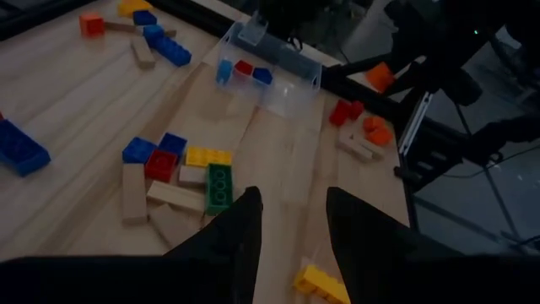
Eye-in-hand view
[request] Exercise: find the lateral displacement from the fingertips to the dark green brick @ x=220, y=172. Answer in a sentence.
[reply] Measured left/right from the fingertips, the dark green brick @ x=220, y=172 sits 7.9 centimetres left.
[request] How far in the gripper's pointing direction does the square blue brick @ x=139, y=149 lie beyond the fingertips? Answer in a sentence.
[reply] Depth-wise, along the approach, the square blue brick @ x=139, y=149 lies in front of the fingers by 24.1 centimetres.
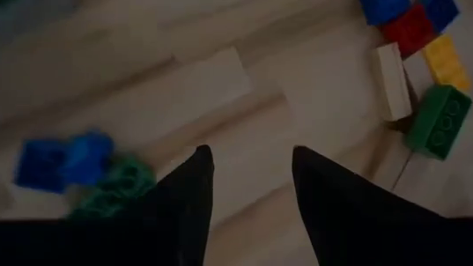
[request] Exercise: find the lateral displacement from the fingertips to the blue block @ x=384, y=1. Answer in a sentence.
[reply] Measured left/right from the fingertips, the blue block @ x=384, y=1 sits 12.9 centimetres right.
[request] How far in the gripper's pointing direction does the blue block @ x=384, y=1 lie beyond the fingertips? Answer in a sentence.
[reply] Depth-wise, along the approach, the blue block @ x=384, y=1 lies in front of the fingers by 17.6 centimetres.
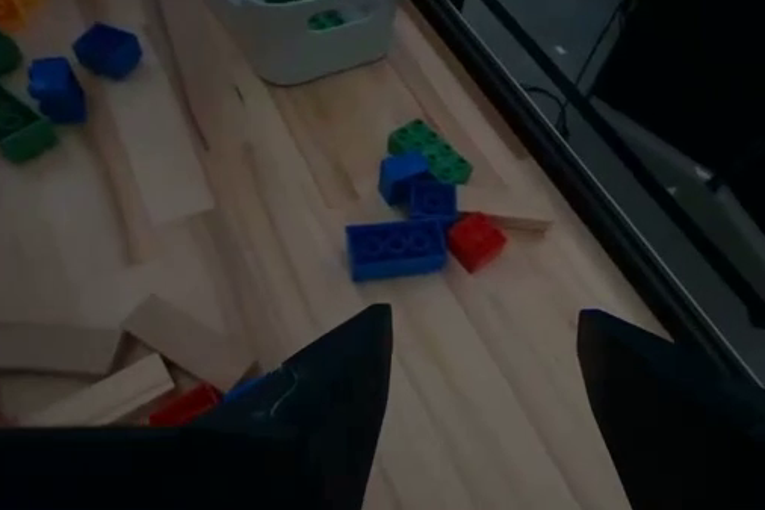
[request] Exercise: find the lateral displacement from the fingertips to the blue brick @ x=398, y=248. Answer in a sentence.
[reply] Measured left/right from the fingertips, the blue brick @ x=398, y=248 sits 4.1 centimetres left.
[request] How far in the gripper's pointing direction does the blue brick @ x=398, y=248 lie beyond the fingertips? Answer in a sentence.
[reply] Depth-wise, along the approach, the blue brick @ x=398, y=248 lies in front of the fingers by 21.3 centimetres.
